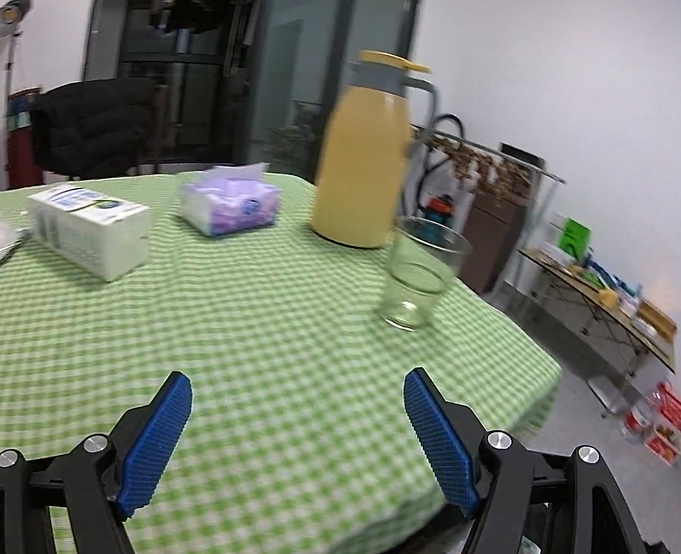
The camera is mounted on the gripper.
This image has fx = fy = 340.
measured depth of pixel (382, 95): 44 cm.
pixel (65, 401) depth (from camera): 17 cm.
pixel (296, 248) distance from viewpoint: 48 cm.
